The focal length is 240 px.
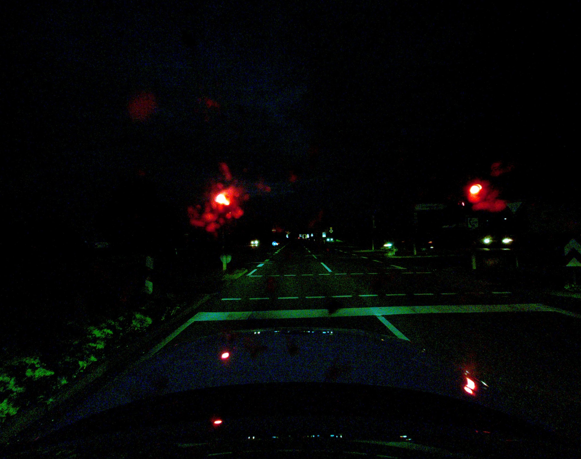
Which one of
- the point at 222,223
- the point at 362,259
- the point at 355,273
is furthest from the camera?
the point at 362,259

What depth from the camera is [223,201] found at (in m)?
10.6

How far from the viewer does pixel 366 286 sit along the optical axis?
7.21 metres

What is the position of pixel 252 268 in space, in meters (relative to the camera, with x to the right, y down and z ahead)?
(-2.01, 2.00, 12.34)

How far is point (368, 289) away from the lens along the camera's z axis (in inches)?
269

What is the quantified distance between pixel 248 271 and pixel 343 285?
5.22 meters

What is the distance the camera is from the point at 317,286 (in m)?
7.44

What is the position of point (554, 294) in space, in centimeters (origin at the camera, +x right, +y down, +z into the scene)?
(657, 159, 595)

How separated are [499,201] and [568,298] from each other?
20.3ft

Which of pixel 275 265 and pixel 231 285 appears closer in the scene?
pixel 231 285

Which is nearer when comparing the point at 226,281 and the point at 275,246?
the point at 226,281

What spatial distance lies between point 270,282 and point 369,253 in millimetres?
15815

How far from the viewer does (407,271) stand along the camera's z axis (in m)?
10.3

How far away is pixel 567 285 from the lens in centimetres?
594

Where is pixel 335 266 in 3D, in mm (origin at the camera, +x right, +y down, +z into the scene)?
(2351, 1924, 12596)

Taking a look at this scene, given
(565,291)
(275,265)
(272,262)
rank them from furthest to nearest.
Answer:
(272,262) > (275,265) > (565,291)

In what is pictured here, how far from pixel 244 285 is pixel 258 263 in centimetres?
728

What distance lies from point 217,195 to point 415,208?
1424 cm

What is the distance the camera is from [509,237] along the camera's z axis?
22526mm

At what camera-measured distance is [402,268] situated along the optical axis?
37.6 feet

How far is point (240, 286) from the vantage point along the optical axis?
24.7 feet

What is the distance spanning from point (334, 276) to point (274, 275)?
2448mm
